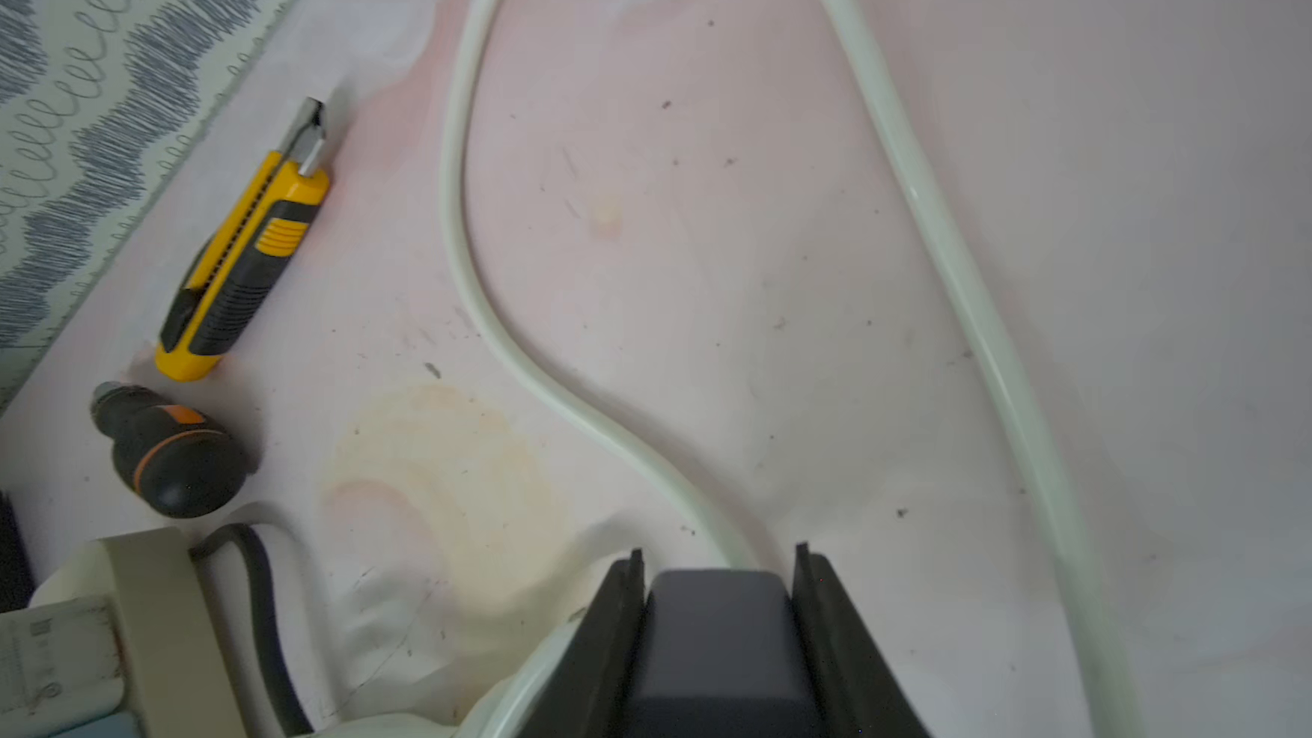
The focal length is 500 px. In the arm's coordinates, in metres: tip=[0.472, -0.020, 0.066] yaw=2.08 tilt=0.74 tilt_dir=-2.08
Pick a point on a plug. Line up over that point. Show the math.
Plug: at (719, 636)
Where the gripper would land: (714, 585)
Error right in the image ≈ 0.008 m
Error up in the image ≈ -0.001 m
Image right, in the arm's axes = (cos(yaw), sin(yaw)) = (cos(2.08), sin(2.08)) = (-0.487, 0.873)
Image up, in the arm's axes = (-sin(yaw), cos(yaw)) = (-0.873, -0.487)
Move = error right × image right + error up × image up = 0.008 × (-0.487, 0.873) + (-0.001) × (-0.873, -0.487) = (-0.003, 0.007) m
Target = tip + move = (0.472, -0.020) + (-0.003, 0.007) = (0.469, -0.013) m
Distance to move = √((-0.003)² + 0.007²) = 0.008 m
Lined up before the move (within 0.02 m)? 0.008 < 0.02, so yes
